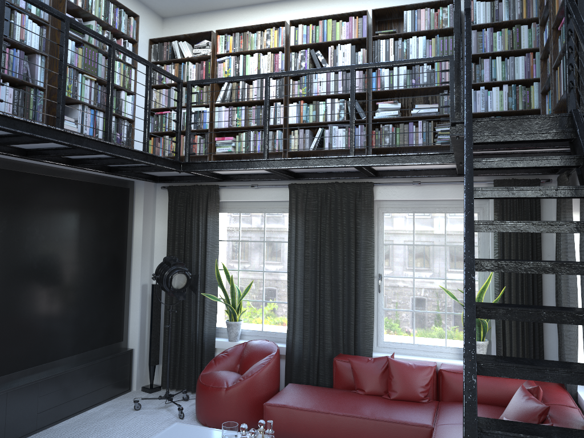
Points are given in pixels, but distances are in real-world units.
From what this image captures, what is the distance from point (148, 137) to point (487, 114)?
125 inches

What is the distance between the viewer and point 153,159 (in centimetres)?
462

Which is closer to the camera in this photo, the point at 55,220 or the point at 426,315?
the point at 55,220

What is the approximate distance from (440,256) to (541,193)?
282 centimetres

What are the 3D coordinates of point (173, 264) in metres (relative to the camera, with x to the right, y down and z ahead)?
(-1.21, 0.67, 5.15)

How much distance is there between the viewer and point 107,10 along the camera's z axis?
198 inches

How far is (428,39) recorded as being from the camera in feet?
16.4

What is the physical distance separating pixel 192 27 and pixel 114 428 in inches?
179

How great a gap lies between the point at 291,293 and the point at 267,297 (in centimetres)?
45

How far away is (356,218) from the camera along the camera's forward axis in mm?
5301

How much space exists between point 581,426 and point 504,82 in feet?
9.74

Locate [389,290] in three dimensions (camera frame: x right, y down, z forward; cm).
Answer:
(103, 97, 534)

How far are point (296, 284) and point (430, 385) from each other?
65.5 inches

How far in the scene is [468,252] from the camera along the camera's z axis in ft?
5.23

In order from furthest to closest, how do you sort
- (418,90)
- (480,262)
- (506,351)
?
(418,90) > (506,351) > (480,262)

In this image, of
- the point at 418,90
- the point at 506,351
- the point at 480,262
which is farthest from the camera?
the point at 418,90

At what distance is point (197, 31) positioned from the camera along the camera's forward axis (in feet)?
20.4

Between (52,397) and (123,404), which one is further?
(123,404)

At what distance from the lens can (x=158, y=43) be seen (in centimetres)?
608

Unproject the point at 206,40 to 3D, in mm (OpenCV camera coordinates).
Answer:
(-996, -1840, 5865)

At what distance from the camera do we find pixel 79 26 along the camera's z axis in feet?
12.3

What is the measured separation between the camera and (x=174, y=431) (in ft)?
13.2
